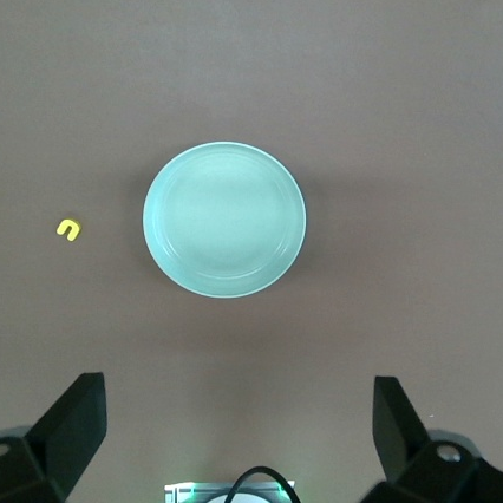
With the gripper opened to 3.5 in, will the green plate fit between the fingers? Return a boolean. Answer: False
